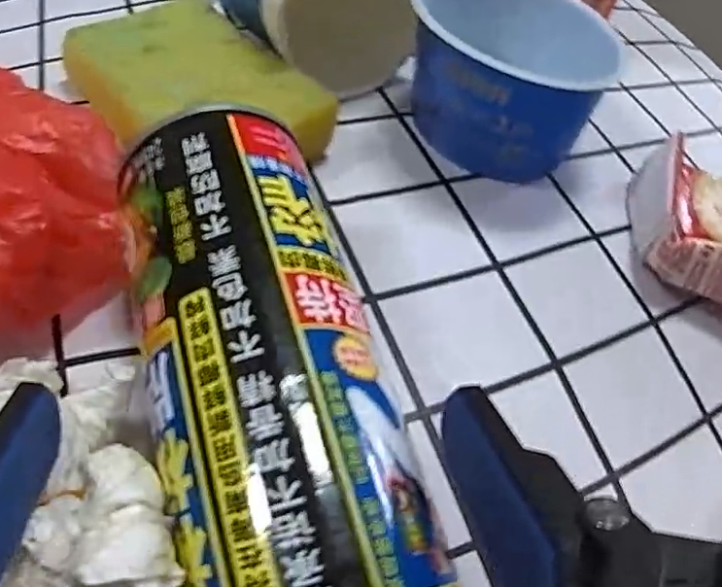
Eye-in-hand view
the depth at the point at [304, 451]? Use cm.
~9.9 centimeters
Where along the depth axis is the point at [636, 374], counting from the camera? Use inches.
~7.0 inches
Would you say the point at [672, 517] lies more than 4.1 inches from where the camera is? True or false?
True
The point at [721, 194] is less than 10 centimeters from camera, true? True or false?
False
